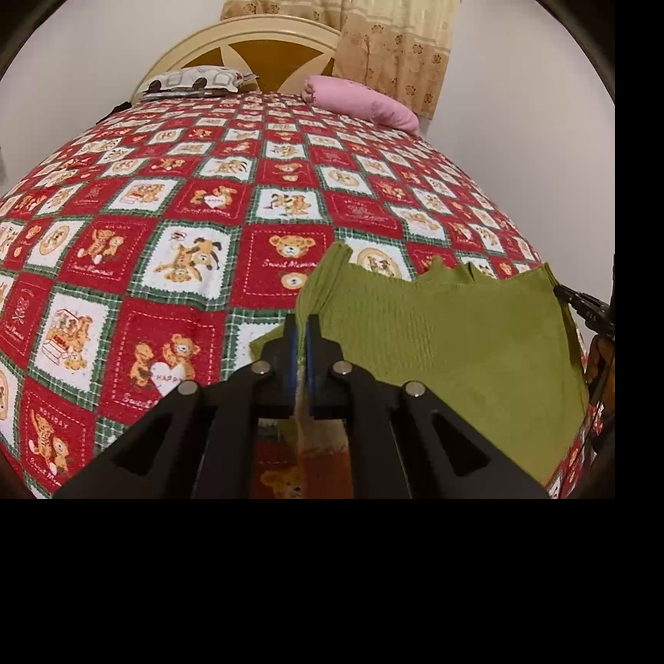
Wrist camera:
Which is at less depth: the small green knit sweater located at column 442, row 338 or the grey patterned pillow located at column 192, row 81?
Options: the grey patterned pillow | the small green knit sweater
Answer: the small green knit sweater
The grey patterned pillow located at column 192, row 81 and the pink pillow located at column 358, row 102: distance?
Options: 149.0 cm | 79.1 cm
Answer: 79.1 cm
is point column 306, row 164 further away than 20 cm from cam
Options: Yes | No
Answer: Yes
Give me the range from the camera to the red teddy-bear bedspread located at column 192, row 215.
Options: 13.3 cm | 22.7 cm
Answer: 22.7 cm
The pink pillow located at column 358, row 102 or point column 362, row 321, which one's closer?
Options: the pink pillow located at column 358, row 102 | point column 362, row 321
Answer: point column 362, row 321
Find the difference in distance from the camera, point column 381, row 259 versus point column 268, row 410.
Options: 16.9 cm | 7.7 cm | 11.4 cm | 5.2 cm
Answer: 16.9 cm
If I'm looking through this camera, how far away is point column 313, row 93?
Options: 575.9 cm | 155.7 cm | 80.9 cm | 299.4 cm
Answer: 80.9 cm
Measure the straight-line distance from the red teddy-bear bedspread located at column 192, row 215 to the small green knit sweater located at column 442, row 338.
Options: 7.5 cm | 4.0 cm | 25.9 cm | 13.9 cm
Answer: 25.9 cm
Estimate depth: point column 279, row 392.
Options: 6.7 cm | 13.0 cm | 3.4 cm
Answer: 6.7 cm
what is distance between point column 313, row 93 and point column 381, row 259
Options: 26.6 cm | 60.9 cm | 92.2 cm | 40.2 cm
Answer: 92.2 cm
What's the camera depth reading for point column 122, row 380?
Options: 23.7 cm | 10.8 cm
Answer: 10.8 cm
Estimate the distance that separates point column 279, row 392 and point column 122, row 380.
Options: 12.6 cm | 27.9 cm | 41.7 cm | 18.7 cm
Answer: 12.6 cm
